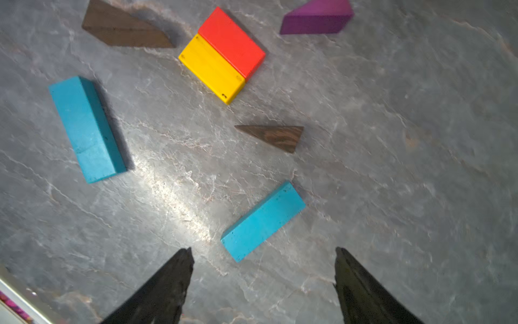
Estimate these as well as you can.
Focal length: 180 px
In the wrist view, how should the gripper be shifted to sit in line with the yellow block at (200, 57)? -> Left 0.057 m; up 0.091 m
Am I to the right of the teal bar at (272, 213), meaning I should slide left? Write 1 for yes and 0 for no. -> 0
fingertips to the yellow block, forward component along the gripper's axis only? -> 0.130 m
